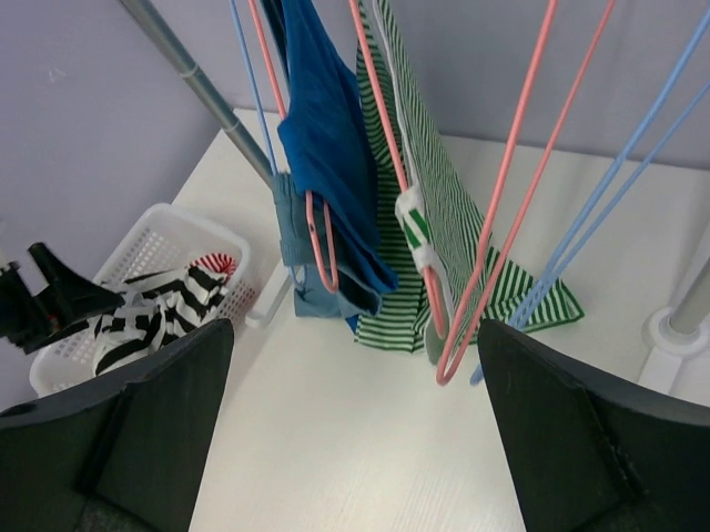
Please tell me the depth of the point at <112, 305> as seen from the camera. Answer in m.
Approximately 0.550 m.
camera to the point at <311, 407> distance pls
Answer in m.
Approximately 0.599 m.
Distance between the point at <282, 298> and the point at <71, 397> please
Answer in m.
It comes to 0.612 m.
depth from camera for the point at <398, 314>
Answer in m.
The camera is 0.578 m from the point at <398, 314>.
